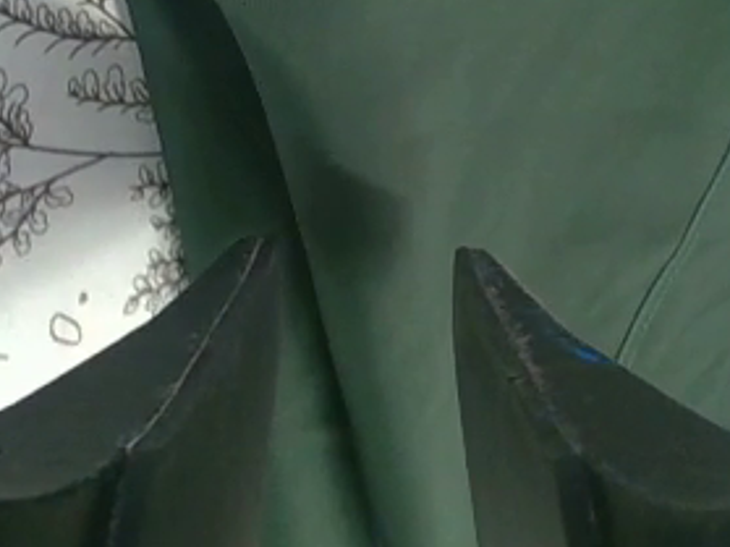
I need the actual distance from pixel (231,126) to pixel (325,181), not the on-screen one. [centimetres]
2.0 centimetres

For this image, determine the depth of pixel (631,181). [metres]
0.228 metres

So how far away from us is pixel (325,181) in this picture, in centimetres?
16.7 centimetres

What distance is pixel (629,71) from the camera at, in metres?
0.206 metres

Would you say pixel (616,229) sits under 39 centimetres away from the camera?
Yep

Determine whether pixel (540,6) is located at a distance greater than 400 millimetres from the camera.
Nope

